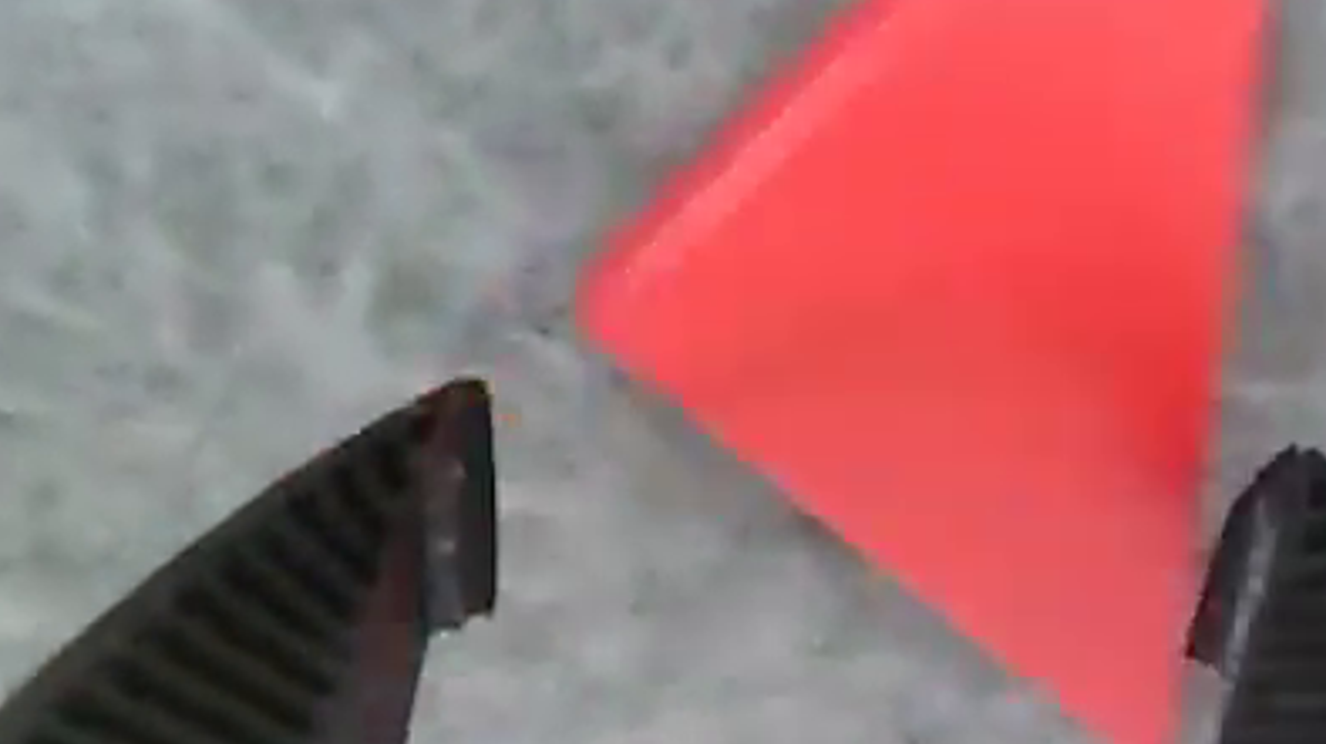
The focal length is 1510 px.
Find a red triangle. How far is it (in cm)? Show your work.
Position in the image: (937, 284)
Edges: (728, 128), (1238, 195)
Size in the image = sqrt((1238 - 728)^2 + (195 - 128)^2) = 514 px
True size ≈ 3.7 cm
Depth = focal length * true size / size in the image = 1510 * 3.7 / 514 = 10.9 cm
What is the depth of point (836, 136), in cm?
11.0
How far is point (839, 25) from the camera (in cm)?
11.4
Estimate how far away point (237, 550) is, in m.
0.102
